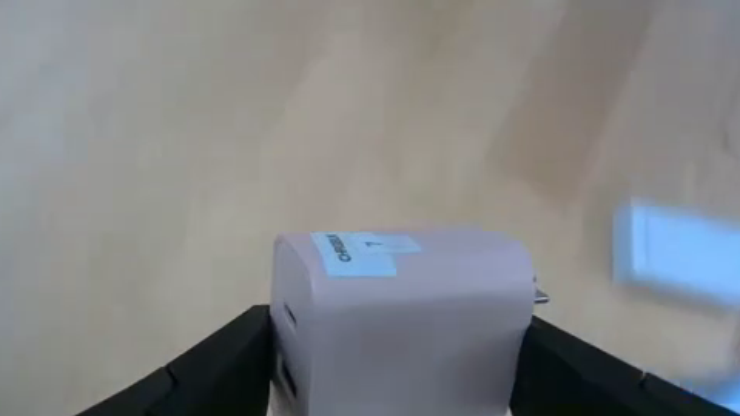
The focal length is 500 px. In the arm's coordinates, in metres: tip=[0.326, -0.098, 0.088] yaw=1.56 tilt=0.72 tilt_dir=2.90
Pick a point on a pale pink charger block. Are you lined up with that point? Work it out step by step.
Pale pink charger block: at (400, 342)
Going straight down, the gripper lands at: (385, 329)
Offset right in the picture ≈ -0.005 m (measured in the arm's xy plane; from this camera angle, the point appears right of the landing spot)
Offset up in the picture ≈ -0.006 m
Picture right, in the arm's axes = (cos(yaw), sin(yaw)) = (cos(1.56), sin(1.56)) = (0.011, 1.000)
Picture up, in the arm's axes = (-sin(yaw), cos(yaw)) = (-1.000, 0.011)
Move = offset right × picture right + offset up × picture up = -0.005 × (0.011, 1.000) + (-0.006) × (-1.000, 0.011) = (0.006, -0.005) m
New position = tip + move = (0.326, -0.098) + (0.006, -0.005) = (0.332, -0.103) m
Length of the move = √(0.006² + (-0.005)²) = 0.008 m
Lined up (within 0.02 m)? 0.008 < 0.02, so yes
